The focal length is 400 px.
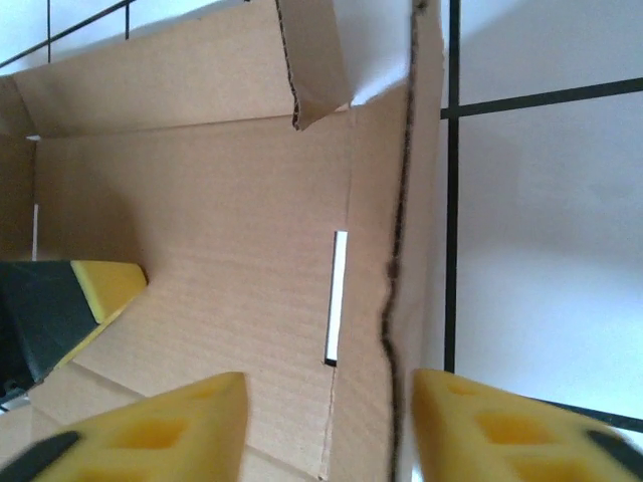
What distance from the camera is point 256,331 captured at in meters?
0.193

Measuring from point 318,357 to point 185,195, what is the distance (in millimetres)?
116

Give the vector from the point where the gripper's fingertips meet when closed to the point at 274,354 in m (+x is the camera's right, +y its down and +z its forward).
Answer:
(-0.024, 0.018, 0.095)

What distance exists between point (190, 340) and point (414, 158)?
0.154m

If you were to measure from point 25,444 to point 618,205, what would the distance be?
0.430 meters

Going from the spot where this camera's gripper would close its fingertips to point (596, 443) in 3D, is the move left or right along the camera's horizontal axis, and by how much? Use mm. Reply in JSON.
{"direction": "right", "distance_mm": 39}

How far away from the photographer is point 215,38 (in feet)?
0.671

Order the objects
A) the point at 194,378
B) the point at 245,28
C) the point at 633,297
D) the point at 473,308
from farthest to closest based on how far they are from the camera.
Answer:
the point at 194,378 > the point at 245,28 > the point at 473,308 > the point at 633,297

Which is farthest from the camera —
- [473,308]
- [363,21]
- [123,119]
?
[123,119]

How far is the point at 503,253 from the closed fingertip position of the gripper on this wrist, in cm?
8.0

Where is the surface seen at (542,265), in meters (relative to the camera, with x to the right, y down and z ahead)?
(0.072, 0.007, 0.129)

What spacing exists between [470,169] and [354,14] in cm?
8.3

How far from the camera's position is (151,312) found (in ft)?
0.776

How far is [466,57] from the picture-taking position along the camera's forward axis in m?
0.140

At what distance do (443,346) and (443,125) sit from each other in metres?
0.082

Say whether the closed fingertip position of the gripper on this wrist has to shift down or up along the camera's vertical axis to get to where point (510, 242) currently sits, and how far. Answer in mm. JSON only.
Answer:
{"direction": "up", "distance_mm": 35}

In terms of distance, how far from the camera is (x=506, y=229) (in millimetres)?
134

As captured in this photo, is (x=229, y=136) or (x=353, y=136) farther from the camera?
(x=229, y=136)

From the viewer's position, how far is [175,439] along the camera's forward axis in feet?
0.208

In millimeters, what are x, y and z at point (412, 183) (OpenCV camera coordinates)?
(34, -23, 147)

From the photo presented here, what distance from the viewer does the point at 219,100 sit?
0.204 metres

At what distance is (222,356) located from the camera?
0.206 metres

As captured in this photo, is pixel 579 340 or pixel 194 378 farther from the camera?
pixel 194 378

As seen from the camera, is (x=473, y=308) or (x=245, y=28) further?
(x=245, y=28)

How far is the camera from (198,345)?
21.5 cm

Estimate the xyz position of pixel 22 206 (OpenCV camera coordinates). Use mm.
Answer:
(-234, -30, 307)

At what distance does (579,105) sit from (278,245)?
12.6cm
